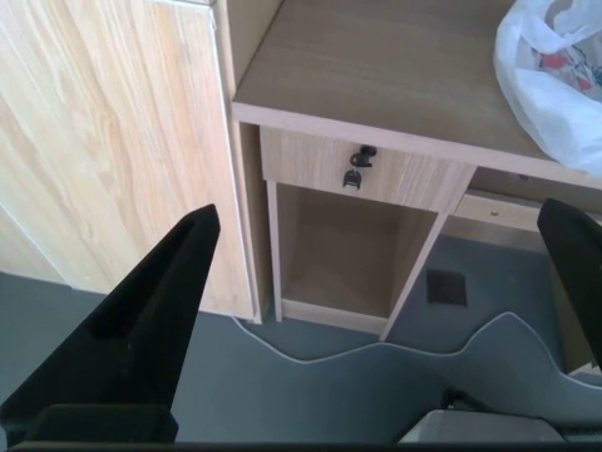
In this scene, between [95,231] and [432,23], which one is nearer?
[432,23]

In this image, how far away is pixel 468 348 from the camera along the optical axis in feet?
3.437

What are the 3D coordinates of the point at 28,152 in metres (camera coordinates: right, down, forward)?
(-0.412, -0.111, 0.670)

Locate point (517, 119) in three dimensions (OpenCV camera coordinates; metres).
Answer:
(0.286, -0.141, 0.533)

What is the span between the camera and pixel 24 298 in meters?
1.051

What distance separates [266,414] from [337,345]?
232 mm

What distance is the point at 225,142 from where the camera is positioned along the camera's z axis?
0.578 meters

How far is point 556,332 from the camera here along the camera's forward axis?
3.546 ft

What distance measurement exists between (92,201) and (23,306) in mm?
486

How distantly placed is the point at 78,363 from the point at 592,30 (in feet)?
2.553

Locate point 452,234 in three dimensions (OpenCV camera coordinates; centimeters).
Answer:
(46.3, 2.5, 125.2)

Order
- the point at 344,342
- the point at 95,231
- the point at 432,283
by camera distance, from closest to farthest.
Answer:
the point at 95,231 < the point at 344,342 < the point at 432,283

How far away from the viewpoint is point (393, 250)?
41.93 inches

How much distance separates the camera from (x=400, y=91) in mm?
559

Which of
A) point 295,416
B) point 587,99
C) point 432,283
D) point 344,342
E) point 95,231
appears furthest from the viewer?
point 432,283

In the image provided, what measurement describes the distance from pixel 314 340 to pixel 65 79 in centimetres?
75.6

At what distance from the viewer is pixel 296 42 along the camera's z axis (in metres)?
0.610

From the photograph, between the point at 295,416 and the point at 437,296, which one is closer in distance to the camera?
the point at 295,416

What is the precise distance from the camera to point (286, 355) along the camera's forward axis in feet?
3.335

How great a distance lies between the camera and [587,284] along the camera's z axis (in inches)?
3.97

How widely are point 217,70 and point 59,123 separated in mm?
264

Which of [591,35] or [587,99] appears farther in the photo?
[591,35]

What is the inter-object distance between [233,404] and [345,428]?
25.6 cm
